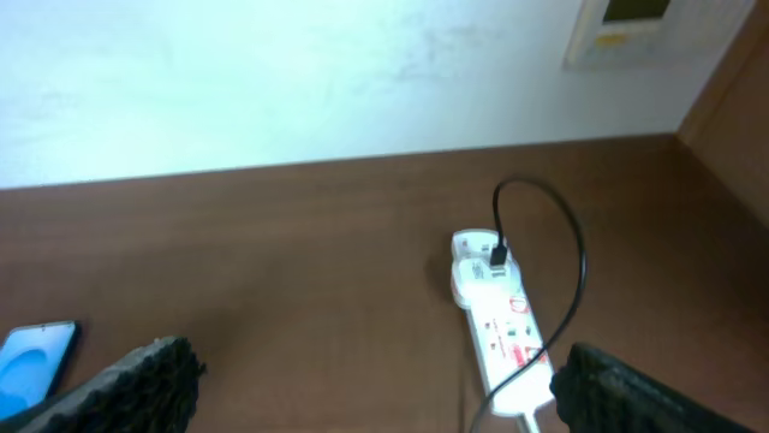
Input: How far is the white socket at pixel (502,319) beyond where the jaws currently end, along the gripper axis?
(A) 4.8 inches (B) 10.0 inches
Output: (B)
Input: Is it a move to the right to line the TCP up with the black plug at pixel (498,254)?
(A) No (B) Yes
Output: (B)
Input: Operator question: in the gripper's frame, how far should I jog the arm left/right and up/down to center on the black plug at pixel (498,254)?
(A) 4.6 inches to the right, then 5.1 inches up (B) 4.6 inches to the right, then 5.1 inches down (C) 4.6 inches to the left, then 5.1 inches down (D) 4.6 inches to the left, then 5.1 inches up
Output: (B)
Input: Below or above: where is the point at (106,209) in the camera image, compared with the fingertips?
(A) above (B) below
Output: (A)
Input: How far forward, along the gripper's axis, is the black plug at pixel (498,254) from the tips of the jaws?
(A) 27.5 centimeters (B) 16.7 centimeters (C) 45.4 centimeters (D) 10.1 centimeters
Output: (A)
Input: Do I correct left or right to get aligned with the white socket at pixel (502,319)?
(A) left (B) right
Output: (B)
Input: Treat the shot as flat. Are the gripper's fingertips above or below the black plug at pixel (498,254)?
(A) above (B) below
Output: (B)
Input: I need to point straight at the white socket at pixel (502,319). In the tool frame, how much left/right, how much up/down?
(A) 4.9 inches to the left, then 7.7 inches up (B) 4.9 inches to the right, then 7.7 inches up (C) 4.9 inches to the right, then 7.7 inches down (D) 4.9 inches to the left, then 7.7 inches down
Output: (C)
